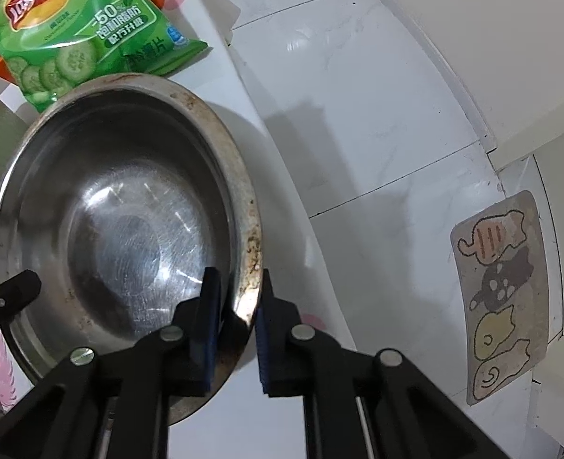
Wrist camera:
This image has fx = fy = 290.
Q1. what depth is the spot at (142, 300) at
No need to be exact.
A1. about 0.15m

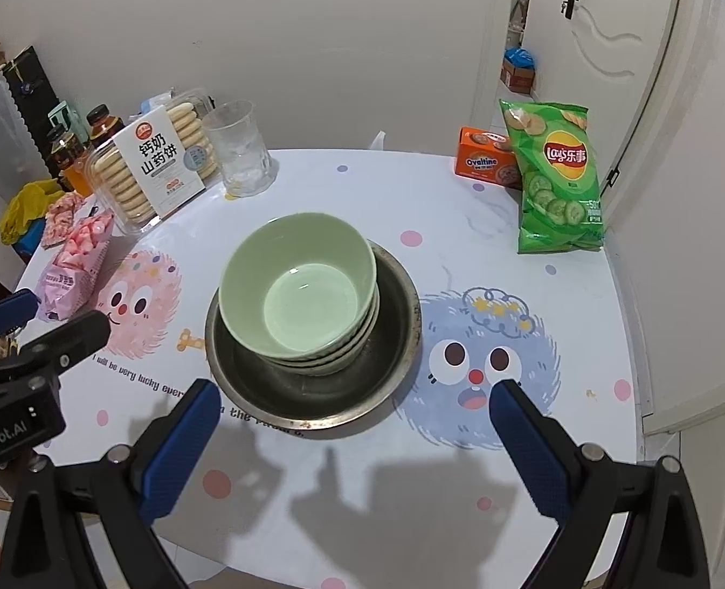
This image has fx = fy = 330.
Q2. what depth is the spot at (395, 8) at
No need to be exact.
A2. about 0.63m

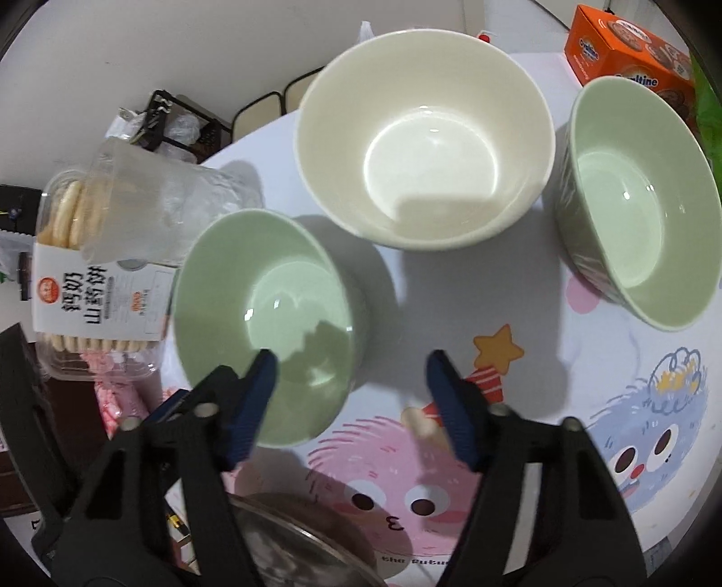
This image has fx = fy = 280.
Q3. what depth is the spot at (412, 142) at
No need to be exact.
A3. about 0.15m

